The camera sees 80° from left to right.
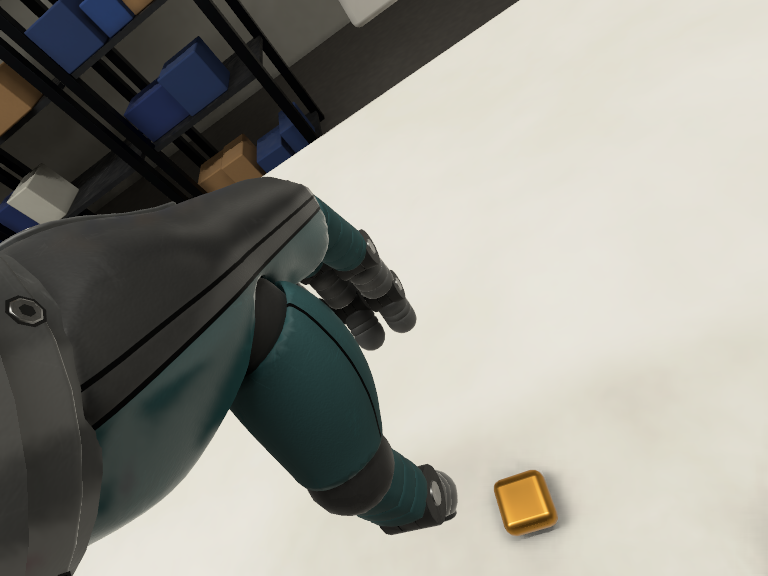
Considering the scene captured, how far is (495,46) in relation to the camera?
1.951ft

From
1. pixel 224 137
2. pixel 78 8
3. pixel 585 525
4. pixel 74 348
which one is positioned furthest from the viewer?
pixel 224 137

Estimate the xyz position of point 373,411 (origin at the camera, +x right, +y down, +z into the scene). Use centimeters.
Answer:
(-0.2, 2.8, 10.3)

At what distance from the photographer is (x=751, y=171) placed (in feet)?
1.058

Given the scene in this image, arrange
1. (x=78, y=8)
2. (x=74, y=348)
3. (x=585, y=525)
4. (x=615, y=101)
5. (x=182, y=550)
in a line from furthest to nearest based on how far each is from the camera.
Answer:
(x=78, y=8)
(x=615, y=101)
(x=182, y=550)
(x=585, y=525)
(x=74, y=348)

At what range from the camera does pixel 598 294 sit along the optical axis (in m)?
0.330

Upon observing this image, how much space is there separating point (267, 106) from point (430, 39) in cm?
133.4

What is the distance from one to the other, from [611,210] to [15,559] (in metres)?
0.398

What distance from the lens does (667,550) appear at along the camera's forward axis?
233mm

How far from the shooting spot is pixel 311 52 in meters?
3.444

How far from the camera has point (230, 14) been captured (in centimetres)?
320.5

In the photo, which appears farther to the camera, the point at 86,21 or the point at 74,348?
the point at 86,21

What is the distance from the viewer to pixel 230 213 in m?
0.094

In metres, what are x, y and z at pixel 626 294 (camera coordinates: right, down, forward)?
(0.170, 0.005, 0.319)

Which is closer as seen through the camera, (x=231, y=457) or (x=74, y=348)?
(x=74, y=348)

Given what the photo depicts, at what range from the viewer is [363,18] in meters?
1.189

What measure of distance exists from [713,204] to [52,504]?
15.50 inches

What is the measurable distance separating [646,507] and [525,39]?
53.6cm

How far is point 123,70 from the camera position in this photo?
2282mm

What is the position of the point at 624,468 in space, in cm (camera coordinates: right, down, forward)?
(13.9, 10.4, 26.2)

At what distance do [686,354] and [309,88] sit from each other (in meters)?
3.169

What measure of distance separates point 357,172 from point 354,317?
425 mm
